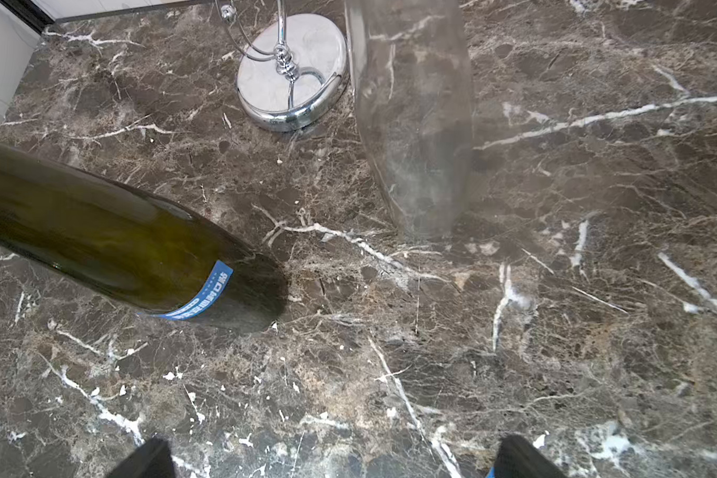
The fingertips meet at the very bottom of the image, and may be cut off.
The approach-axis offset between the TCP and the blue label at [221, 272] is 17 cm.
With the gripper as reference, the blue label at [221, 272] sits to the left.
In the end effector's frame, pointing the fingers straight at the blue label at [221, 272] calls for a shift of 9 cm left and 4 cm down.
